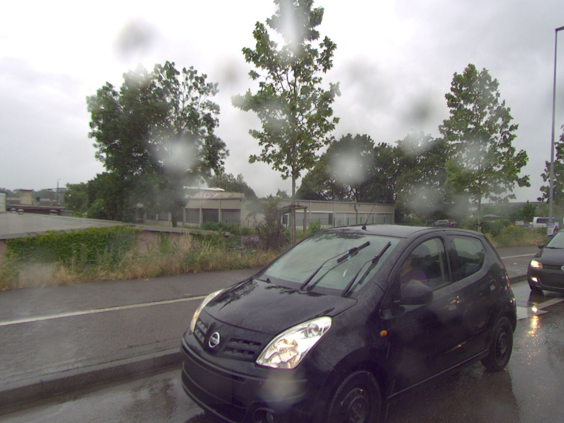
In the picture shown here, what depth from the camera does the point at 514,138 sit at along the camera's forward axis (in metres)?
19.5

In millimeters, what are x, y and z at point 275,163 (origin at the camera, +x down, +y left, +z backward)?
(-1367, 184, -12120)

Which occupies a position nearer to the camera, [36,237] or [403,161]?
[36,237]

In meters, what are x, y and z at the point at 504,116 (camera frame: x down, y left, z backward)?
(-4.41, -10.71, -19.63)

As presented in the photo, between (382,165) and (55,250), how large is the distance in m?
62.2

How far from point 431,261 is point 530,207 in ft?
252

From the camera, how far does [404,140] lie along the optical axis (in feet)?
217

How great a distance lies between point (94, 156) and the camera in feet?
111

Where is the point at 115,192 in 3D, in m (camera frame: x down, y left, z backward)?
(-1.53, 13.64, -33.34)

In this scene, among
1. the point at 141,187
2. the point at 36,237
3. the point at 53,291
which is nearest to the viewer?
the point at 53,291

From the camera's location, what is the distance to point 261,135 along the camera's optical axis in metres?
13.4

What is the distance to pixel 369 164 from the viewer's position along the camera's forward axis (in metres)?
71.8

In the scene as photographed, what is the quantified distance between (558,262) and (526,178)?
13.2 m

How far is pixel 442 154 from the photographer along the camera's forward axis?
63.7m

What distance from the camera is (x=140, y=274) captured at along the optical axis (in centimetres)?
819

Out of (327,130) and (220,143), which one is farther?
(220,143)

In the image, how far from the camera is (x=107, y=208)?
5147cm

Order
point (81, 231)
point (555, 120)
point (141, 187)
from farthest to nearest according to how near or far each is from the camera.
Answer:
point (141, 187) > point (555, 120) > point (81, 231)

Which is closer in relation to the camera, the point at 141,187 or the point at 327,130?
the point at 327,130

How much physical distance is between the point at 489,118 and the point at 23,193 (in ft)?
201

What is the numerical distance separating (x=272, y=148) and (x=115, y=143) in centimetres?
2596

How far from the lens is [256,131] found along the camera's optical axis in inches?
528

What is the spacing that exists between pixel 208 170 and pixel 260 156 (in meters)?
30.7
